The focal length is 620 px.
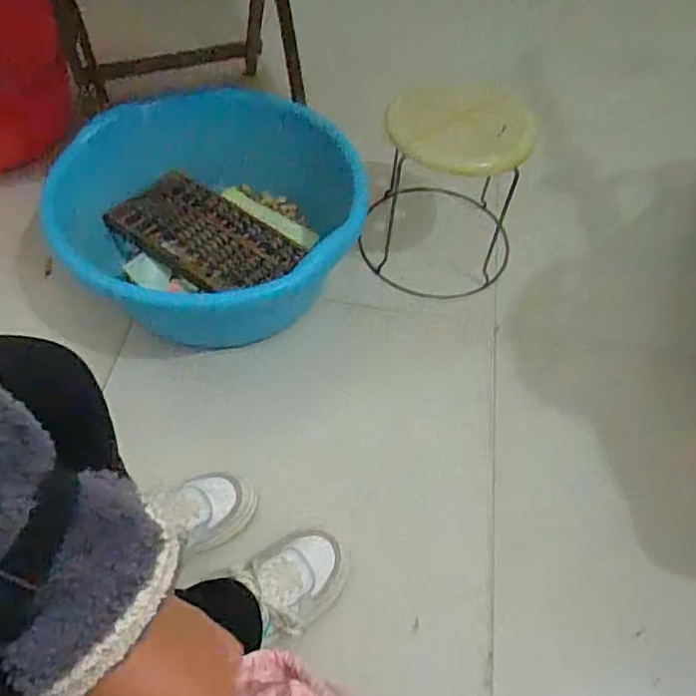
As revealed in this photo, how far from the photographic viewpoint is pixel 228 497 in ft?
2.546

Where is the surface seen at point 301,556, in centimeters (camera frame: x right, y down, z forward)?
(-5.5, 24.8, 73.1)

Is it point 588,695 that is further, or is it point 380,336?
point 380,336

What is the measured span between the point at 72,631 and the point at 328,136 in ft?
3.077

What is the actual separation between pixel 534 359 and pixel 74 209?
791 millimetres

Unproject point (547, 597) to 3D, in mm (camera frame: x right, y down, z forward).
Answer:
(256, 320, 787)

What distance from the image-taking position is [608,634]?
30.29 inches

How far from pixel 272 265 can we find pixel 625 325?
611 millimetres

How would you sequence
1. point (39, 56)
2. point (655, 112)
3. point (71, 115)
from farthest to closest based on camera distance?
point (655, 112) > point (71, 115) > point (39, 56)

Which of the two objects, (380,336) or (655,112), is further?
(655,112)

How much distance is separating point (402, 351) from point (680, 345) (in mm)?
465

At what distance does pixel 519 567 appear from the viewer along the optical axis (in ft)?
2.632

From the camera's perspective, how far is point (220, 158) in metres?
1.141

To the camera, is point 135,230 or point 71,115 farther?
point 71,115

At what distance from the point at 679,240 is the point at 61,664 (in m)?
1.223

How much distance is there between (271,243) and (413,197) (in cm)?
31.1

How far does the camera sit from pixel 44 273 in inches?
40.60

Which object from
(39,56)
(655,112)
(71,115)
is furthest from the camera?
(655,112)

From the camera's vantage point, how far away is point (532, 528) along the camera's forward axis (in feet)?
2.748

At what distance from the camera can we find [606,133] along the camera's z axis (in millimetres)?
1372

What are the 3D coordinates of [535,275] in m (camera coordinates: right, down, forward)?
(0.341, -0.131, 1.115)

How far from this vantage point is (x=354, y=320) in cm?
104.8

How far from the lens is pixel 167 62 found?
1.321 meters
